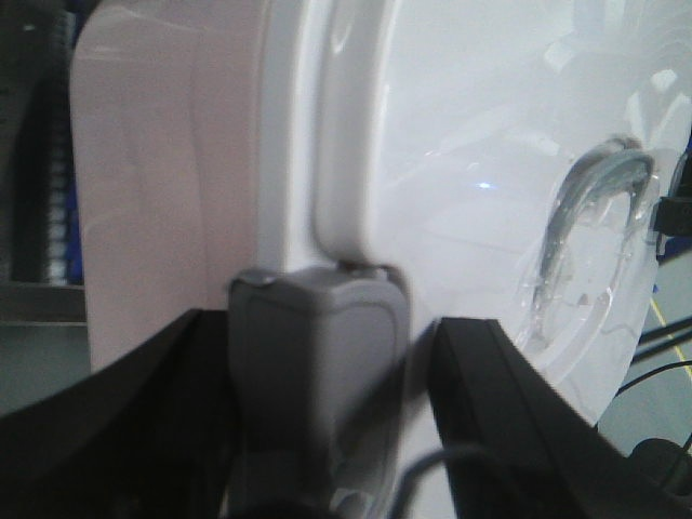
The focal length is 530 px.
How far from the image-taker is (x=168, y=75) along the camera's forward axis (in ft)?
0.376

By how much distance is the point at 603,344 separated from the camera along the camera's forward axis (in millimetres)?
258

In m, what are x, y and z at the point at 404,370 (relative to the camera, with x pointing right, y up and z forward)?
(0.015, -0.028, 0.109)

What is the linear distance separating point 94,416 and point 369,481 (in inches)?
2.52

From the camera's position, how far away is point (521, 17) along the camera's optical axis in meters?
0.119

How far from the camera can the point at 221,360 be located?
95mm

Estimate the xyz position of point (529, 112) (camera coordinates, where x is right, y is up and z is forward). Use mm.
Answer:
(49, 30, 133)

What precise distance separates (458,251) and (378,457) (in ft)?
0.160

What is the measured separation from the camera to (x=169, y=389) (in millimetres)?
85

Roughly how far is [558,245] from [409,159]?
9.3cm

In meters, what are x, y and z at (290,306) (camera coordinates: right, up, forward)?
(-0.007, -0.012, 0.087)

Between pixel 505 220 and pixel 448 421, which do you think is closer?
pixel 448 421

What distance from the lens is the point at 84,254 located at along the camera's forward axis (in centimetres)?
16.1

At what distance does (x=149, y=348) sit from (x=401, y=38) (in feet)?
0.226

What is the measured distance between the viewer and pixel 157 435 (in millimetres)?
76

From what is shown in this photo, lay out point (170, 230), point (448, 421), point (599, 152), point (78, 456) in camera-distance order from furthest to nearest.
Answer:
point (599, 152), point (170, 230), point (448, 421), point (78, 456)

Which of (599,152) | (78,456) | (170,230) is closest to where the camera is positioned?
(78,456)

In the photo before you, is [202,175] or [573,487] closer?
[573,487]

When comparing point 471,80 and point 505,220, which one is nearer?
point 471,80

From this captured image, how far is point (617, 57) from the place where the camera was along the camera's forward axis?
16.1 cm

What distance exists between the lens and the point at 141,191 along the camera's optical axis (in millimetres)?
131

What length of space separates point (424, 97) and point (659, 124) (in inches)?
6.24

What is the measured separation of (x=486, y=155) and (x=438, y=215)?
22mm
